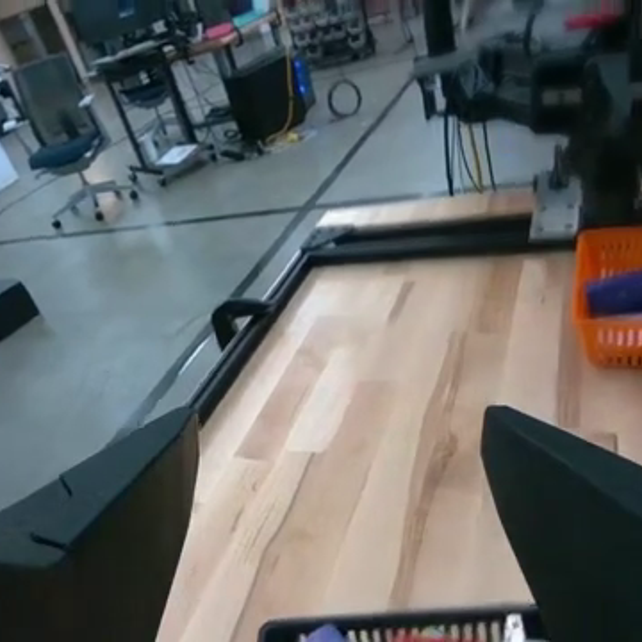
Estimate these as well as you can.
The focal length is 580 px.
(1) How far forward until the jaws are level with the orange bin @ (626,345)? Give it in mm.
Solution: 328 millimeters
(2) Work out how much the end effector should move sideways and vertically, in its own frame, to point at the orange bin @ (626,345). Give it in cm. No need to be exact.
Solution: 25 centimeters right, then 11 centimeters down
